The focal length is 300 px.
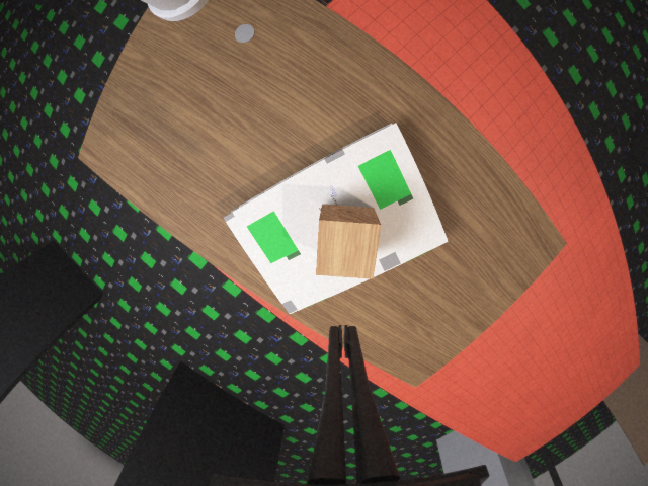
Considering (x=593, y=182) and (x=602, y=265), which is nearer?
(x=593, y=182)

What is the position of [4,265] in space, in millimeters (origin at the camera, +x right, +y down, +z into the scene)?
(-2564, 183, 1388)

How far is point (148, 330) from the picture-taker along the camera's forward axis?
4.731ft

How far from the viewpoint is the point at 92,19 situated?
808 mm

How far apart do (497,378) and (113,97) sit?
0.79 m

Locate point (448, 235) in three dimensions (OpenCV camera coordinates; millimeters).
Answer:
(159, -10, 360)

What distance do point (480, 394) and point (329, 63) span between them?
0.61 meters

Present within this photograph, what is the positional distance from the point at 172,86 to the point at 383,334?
44.7 centimetres

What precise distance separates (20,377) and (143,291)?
31.77 inches

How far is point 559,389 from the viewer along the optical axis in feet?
1.60

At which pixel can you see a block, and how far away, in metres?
(347, 241), 0.278 metres

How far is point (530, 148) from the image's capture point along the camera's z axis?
308 mm

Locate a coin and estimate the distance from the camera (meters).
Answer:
(244, 32), 0.274 meters

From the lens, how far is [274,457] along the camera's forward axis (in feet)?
4.72

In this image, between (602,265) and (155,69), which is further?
(602,265)

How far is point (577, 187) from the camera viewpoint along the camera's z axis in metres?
0.32

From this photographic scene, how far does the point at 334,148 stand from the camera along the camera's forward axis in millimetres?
326

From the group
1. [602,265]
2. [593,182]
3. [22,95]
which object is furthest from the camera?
[22,95]

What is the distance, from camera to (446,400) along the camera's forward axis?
1.594 feet

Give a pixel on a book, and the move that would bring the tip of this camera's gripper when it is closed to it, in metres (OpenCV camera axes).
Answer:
(338, 181), offset (0.005, -0.116, 0.152)
